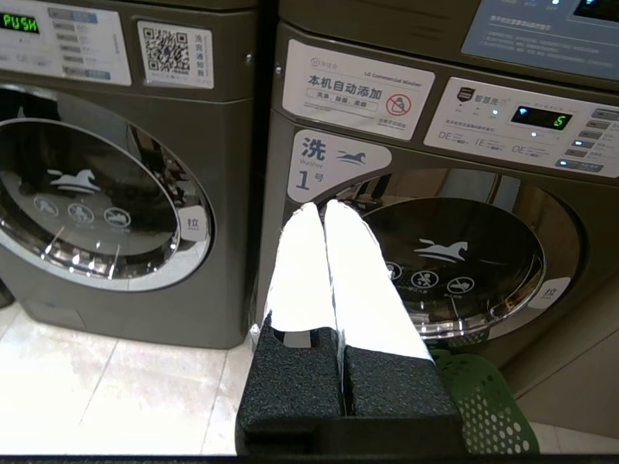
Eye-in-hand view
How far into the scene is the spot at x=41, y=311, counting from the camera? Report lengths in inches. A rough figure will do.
Around 45 inches.
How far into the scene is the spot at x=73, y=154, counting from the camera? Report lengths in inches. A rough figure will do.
Around 29 inches.
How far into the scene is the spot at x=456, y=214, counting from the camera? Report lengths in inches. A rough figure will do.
Around 29 inches.
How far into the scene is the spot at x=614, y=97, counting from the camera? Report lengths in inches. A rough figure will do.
Around 21 inches.
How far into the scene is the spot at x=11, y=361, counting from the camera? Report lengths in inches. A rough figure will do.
Around 45 inches.
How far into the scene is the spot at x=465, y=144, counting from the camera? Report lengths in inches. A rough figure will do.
Around 24 inches.
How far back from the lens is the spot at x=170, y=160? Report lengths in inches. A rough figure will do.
Around 28 inches.
